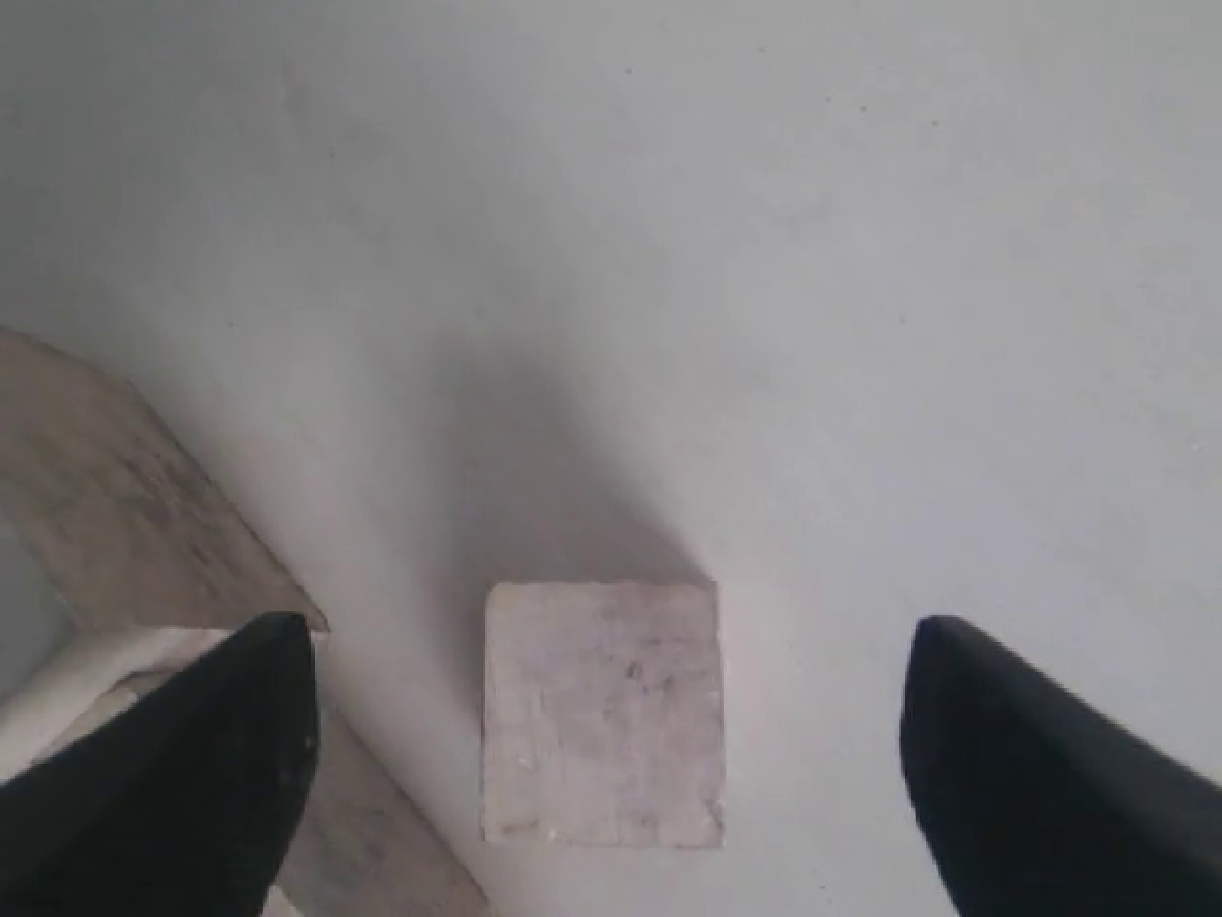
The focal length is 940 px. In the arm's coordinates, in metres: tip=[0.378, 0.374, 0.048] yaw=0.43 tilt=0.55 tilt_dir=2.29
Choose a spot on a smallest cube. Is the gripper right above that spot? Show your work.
Smallest cube: pixel (602, 723)
Spot straight below the gripper: (632, 654)
Offset right in the image ≈ -0.005 m
Offset up in the image ≈ -0.010 m
Image right, in the arm's axes = (cos(yaw), sin(yaw)) = (cos(0.43), sin(0.43)) = (0.909, 0.417)
Image up, in the arm's axes = (-sin(yaw), cos(yaw)) = (-0.417, 0.909)
Move = offset right × image right + offset up × image up = -0.005 × (0.909, 0.417) + (-0.010) × (-0.417, 0.909) = (0.000, -0.011) m
Goal = tip + move = (0.378, 0.374) + (0.000, -0.011) = (0.378, 0.363) m
Length of the move = √(0.000² + (-0.011)²) = 0.011 m
Lined up (within 0.02 m)? 0.011 < 0.02, so yes
